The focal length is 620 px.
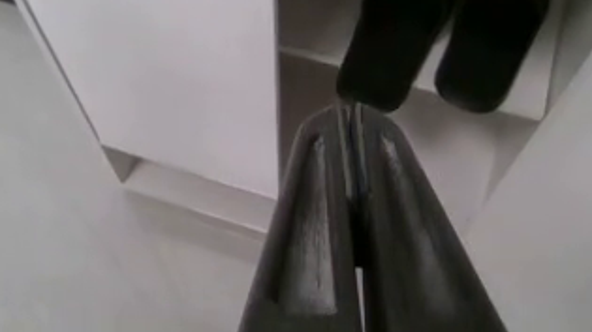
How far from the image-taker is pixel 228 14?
0.586 metres

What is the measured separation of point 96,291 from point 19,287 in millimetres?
128

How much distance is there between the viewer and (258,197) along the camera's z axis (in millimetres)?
1042

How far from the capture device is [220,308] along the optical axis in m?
1.007

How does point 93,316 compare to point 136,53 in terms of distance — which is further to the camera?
point 93,316

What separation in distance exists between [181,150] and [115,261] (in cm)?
28.4

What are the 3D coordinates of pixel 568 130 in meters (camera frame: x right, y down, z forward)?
(0.249, -0.033, 0.562)

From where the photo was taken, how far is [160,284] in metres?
1.024

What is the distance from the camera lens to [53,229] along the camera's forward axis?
3.481 feet

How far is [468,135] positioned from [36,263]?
733 millimetres

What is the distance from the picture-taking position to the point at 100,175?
1.100 meters

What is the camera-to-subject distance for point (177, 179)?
1.057 meters

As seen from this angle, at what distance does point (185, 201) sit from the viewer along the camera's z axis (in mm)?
1047

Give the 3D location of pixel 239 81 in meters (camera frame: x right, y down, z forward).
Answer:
(-0.061, -0.093, 0.680)

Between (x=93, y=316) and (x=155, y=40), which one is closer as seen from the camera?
(x=155, y=40)

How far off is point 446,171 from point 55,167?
676mm

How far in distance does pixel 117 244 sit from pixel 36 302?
0.507 feet

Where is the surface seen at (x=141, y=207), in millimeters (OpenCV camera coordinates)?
(-265, 71, 1076)

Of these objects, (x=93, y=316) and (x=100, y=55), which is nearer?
(x=100, y=55)

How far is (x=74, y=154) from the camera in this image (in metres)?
1.116

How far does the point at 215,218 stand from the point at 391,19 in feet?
1.600
